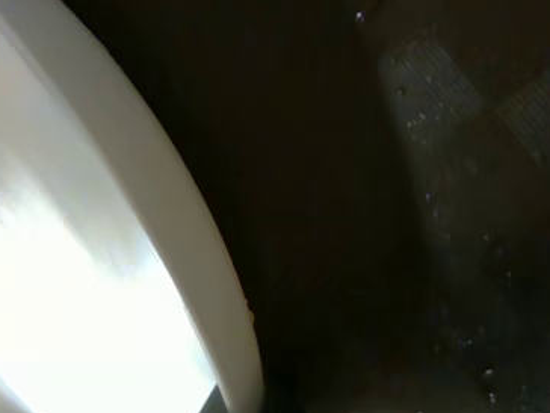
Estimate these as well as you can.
As far as I can tell, pixel (x=287, y=330) is 3.6 in from the camera.
As far as I can tell, pixel (x=289, y=188) is 3.1 in from the camera.
The distance between the lens and pixel (x=414, y=294) is 2.9 in.
In this image, the depth of pixel (x=497, y=353) is roughly 2.8 in.
Along the camera's viewing axis, pixel (x=432, y=149) is 2.6 in out.
